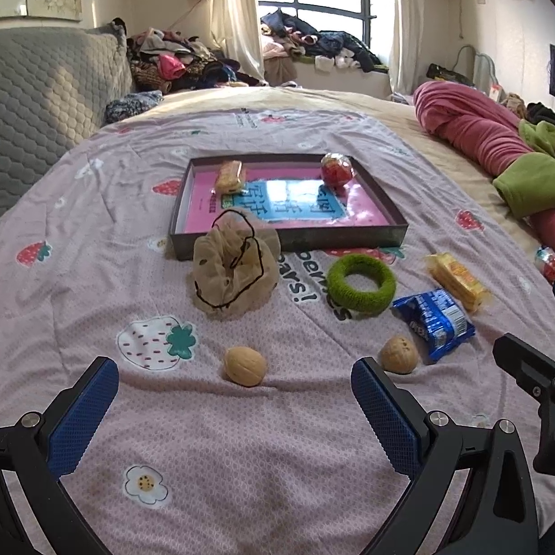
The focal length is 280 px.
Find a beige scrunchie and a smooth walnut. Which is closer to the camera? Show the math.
Beige scrunchie: at (235, 269), depth ~ 27.3 cm
Smooth walnut: at (245, 366), depth ~ 20.4 cm
Compare the depths: 20.4 < 27.3
Closer: smooth walnut
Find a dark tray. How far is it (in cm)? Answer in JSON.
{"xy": [287, 240], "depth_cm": 32.0}
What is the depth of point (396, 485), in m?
0.130
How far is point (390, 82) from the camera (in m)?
2.008
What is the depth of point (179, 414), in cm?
19.2
